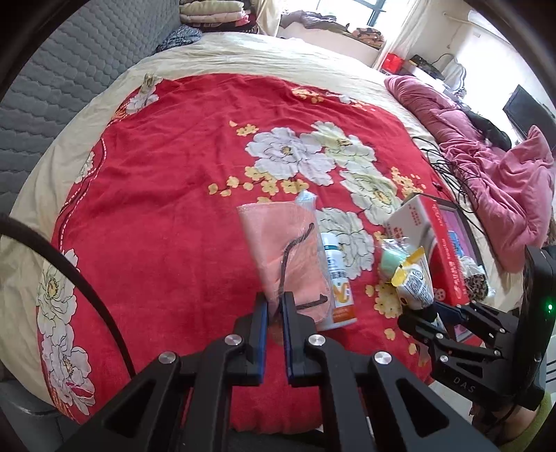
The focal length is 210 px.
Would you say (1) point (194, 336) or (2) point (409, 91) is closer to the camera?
(1) point (194, 336)

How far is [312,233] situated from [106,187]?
31.4 cm

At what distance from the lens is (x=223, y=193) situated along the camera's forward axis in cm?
28.6

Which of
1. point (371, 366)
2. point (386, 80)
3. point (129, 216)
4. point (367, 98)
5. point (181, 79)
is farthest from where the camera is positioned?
point (386, 80)

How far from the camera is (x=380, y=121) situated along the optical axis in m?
0.53

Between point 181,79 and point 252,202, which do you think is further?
point 181,79

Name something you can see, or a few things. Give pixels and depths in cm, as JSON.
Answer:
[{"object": "red floral blanket", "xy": [167, 194], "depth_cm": 26.4}]

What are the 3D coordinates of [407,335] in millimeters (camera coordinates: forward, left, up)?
(242, -187, -131)

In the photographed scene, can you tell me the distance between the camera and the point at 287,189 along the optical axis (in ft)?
1.05

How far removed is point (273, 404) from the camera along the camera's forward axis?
7.10 inches

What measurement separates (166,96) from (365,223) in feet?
1.69

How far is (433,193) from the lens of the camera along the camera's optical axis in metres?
0.43

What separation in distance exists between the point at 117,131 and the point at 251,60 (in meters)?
0.63

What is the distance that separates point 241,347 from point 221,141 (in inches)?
13.91

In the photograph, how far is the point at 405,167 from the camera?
1.483 ft

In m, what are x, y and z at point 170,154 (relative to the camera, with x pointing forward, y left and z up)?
(0.299, 0.174, 0.147)

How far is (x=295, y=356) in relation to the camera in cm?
7.4

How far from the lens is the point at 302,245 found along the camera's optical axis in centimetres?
13.5
